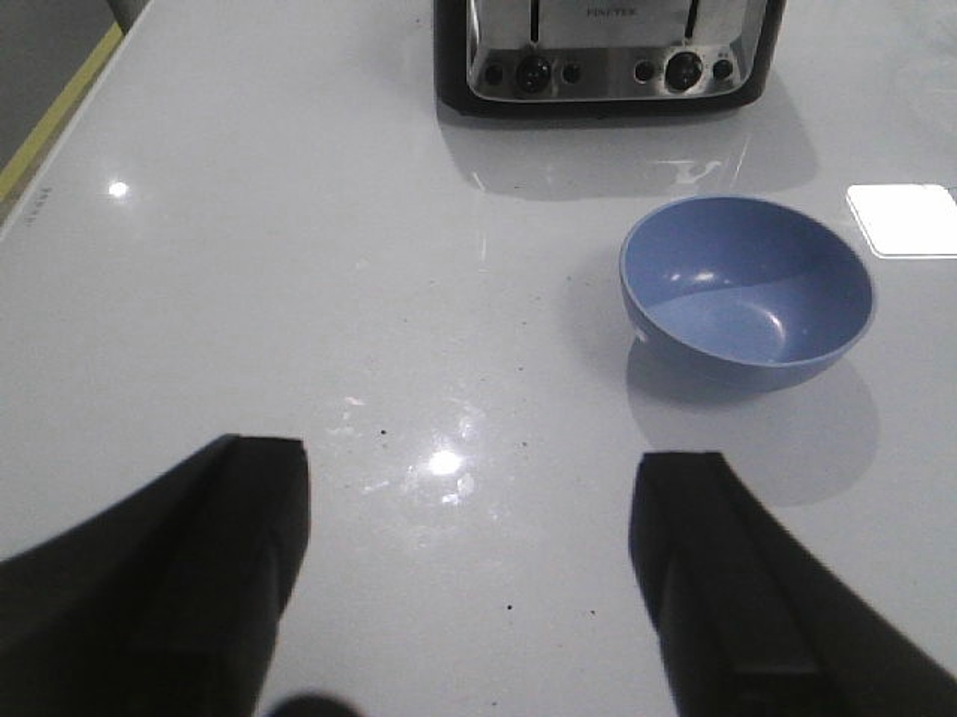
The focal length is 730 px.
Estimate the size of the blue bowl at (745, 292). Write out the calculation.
Actual size: about 13.1 cm
Opposite edges: (621, 251), (863, 332)
Size in the image = sqrt((863 - 621)^2 + (332 - 251)^2) = 255 px
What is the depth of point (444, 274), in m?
0.489
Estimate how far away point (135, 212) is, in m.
0.537
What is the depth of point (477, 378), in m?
0.428
